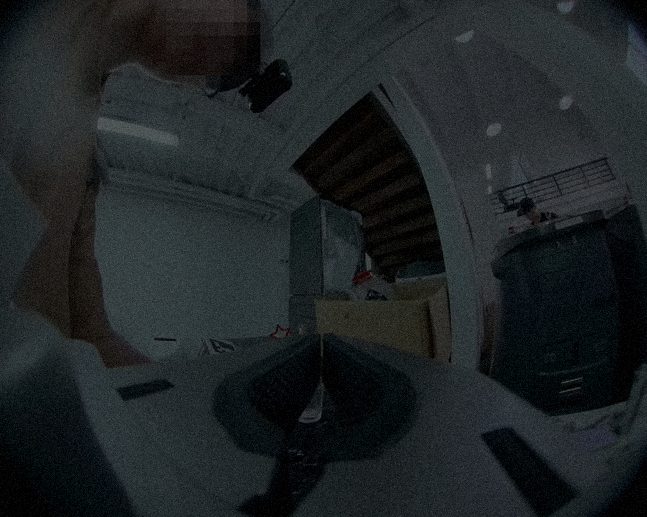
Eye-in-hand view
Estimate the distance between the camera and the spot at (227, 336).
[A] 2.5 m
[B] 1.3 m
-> A
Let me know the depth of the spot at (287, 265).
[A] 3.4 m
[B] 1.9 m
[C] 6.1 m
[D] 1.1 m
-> A
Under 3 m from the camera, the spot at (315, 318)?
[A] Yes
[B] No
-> A
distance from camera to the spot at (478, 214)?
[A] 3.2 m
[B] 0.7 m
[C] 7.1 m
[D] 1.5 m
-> D
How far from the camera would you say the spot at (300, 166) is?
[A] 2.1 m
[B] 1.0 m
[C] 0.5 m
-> A
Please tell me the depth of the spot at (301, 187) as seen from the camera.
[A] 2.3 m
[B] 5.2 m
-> A
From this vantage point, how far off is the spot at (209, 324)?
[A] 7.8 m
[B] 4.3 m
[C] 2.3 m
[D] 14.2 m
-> C
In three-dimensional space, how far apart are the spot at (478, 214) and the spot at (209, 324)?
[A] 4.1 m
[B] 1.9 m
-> A
